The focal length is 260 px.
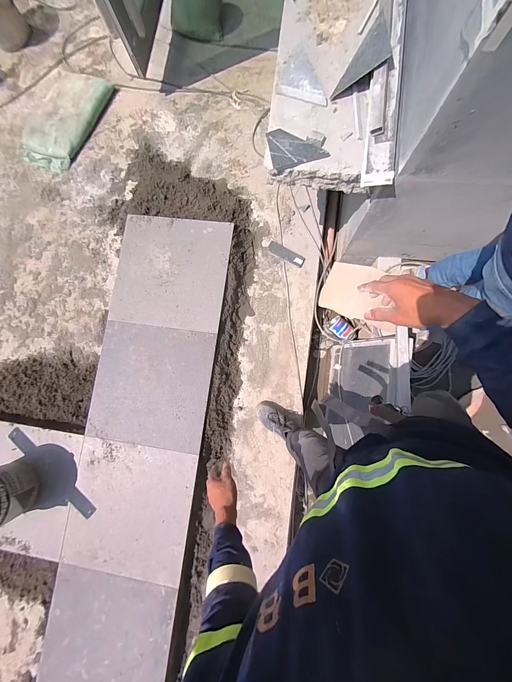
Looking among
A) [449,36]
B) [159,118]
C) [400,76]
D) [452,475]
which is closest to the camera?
[452,475]

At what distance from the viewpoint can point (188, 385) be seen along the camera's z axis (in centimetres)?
133.3

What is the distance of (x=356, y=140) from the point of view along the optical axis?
3.015ft

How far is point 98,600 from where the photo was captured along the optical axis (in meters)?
1.293

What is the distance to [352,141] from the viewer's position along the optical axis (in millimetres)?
921

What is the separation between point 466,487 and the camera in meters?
0.211

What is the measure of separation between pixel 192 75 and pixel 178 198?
3.285ft

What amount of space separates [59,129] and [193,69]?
991mm

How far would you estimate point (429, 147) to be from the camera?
2.344ft

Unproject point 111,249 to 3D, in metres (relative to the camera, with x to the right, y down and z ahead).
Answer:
(-0.901, -0.571, 1.622)

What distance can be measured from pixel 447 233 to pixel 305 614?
132.0 centimetres

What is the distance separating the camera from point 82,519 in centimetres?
132.1

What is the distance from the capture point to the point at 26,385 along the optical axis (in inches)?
57.90

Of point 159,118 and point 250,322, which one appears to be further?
point 159,118

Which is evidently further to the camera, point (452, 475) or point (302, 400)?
point (302, 400)

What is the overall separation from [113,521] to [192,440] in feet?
1.914

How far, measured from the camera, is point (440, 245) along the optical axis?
3.835 ft

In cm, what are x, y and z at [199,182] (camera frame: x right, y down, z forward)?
(-34.3, -95.4, 156.8)

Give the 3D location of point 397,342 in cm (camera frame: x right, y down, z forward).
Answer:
(57.6, 0.5, 105.7)

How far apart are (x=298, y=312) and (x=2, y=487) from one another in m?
1.620

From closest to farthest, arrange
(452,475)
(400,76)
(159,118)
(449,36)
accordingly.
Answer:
(452,475)
(449,36)
(400,76)
(159,118)

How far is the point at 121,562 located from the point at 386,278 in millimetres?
1720

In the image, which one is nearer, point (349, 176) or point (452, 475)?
point (452, 475)
